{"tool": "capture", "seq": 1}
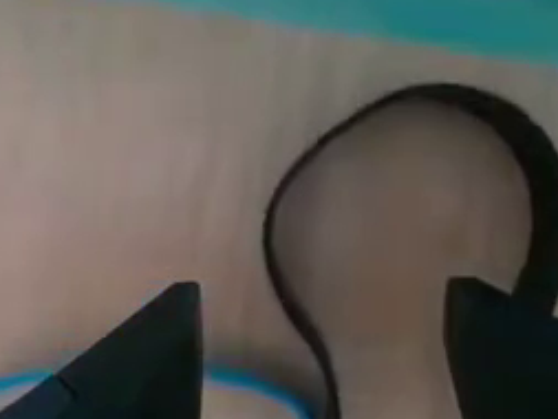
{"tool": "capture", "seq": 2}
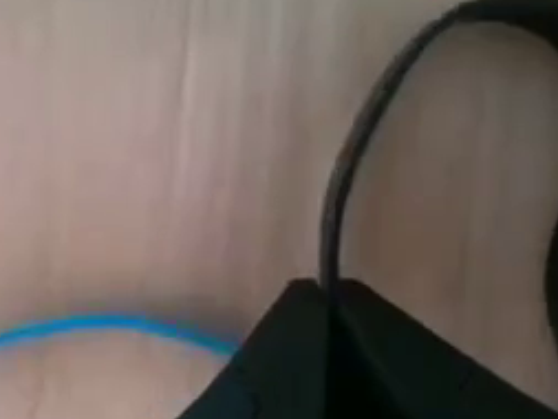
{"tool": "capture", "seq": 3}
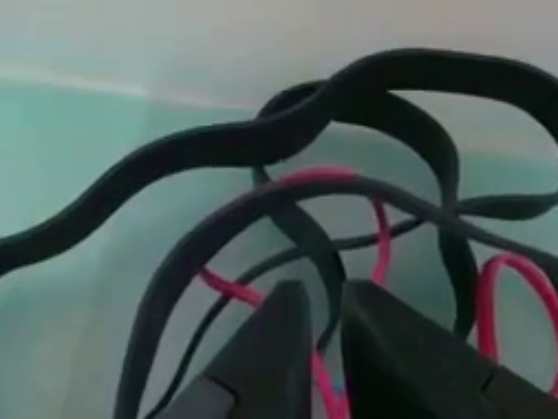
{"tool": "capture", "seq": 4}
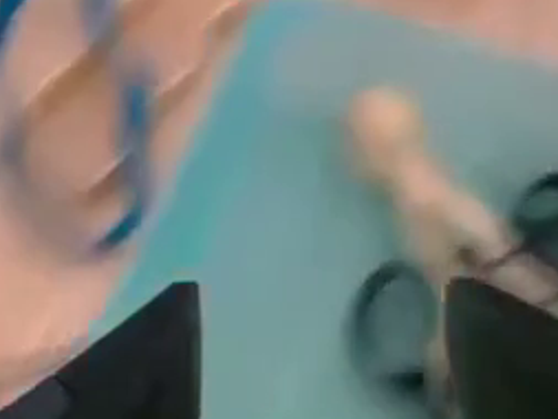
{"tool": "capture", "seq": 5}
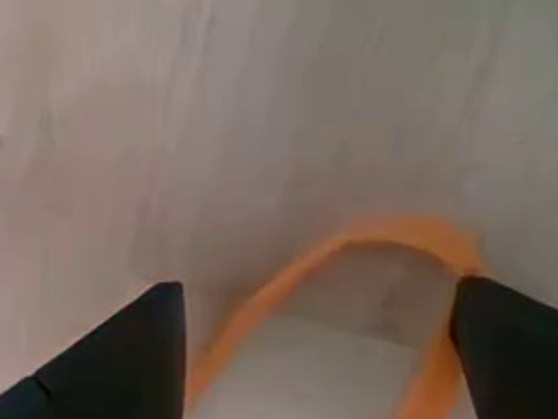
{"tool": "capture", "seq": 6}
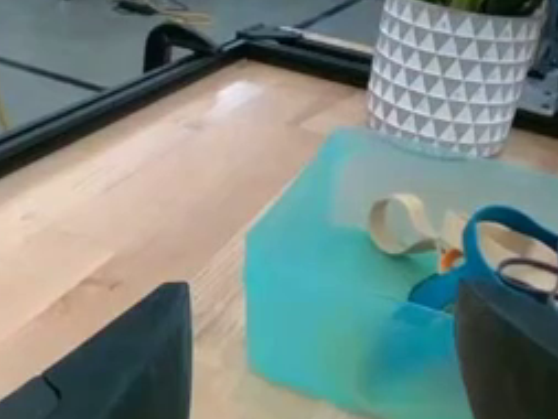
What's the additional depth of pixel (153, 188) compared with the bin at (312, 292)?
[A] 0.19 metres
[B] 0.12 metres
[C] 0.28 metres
[A]
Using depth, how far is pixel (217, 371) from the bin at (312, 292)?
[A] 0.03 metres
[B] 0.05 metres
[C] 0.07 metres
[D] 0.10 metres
[C]
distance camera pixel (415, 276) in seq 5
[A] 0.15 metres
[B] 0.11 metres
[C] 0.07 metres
[B]
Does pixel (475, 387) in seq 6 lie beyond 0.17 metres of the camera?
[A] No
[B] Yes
[A]
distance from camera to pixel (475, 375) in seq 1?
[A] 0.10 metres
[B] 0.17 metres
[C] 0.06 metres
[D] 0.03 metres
[A]
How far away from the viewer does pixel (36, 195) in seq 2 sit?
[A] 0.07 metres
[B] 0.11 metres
[B]
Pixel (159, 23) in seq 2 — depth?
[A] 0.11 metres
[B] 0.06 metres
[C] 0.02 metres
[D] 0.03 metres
[A]
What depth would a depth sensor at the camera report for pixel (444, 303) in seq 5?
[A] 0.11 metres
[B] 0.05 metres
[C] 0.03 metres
[A]
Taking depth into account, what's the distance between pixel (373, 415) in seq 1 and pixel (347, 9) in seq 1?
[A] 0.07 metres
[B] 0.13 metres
[A]
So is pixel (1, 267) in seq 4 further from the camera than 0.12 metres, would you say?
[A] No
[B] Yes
[B]
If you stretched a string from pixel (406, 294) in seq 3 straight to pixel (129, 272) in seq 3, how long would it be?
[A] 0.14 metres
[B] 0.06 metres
[B]
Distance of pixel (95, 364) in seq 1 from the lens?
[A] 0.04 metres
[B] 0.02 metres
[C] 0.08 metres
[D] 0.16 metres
[C]
